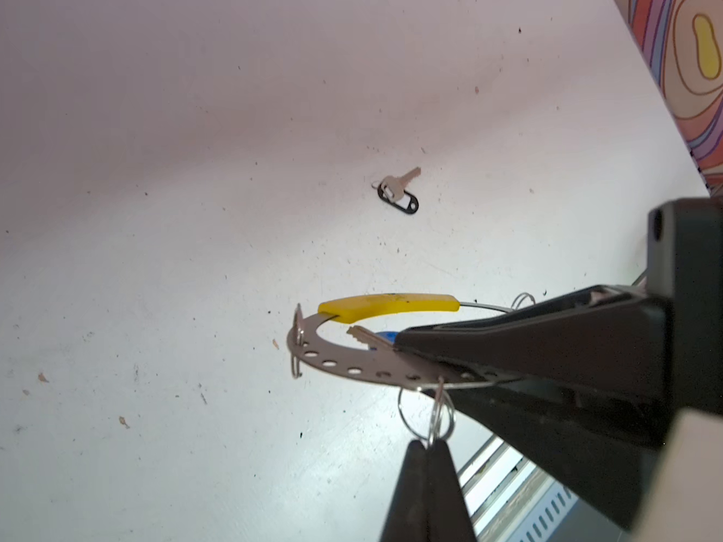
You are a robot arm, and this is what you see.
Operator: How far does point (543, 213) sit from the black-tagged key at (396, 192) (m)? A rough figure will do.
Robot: The segment joining the black-tagged key at (396, 192) and point (543, 213) has a length of 0.20m.
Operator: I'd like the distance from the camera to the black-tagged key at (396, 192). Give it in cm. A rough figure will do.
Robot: From where the picture was taken, the black-tagged key at (396, 192) is about 40cm away.
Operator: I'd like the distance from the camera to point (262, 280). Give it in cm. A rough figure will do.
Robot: Point (262, 280) appears at a camera distance of 37cm.
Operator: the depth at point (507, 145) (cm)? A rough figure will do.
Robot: From the lens, point (507, 145) is about 43cm away.
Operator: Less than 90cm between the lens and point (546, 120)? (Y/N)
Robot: Y.
